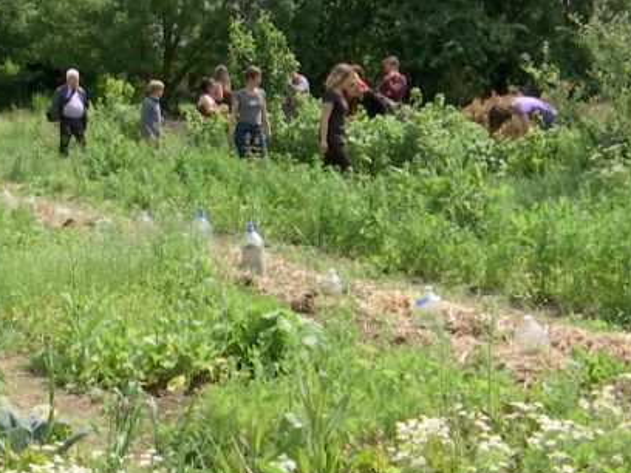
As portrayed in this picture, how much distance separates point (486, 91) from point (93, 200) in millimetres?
20610

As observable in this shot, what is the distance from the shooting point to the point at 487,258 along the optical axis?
7.06 meters

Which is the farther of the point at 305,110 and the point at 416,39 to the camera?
the point at 416,39

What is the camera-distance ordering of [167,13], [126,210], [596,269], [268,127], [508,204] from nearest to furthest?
[596,269]
[508,204]
[126,210]
[268,127]
[167,13]

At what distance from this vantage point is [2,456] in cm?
334

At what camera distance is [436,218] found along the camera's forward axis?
760cm

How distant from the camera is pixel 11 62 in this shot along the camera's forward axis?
3202 cm

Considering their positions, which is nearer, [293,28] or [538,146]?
[538,146]

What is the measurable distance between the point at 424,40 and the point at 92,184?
63.0 ft

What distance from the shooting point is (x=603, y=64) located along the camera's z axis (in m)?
10.8

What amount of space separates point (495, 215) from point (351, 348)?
11.5 ft

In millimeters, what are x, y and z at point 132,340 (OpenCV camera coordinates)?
(-853, 488, 4621)

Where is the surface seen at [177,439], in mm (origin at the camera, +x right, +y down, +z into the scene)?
(-518, 760, 3733)

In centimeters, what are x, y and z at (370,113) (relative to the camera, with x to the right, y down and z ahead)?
(66, -150, 1232)

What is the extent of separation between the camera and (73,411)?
418cm

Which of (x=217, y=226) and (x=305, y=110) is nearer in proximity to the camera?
(x=217, y=226)

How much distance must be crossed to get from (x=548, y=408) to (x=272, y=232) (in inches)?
192

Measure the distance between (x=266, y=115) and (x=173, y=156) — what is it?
1160 mm

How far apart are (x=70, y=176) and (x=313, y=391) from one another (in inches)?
373

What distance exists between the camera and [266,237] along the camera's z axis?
8.43 meters

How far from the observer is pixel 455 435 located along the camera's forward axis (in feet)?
11.4

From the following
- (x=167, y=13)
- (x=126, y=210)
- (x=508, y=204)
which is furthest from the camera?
(x=167, y=13)

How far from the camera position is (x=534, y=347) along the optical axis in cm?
506
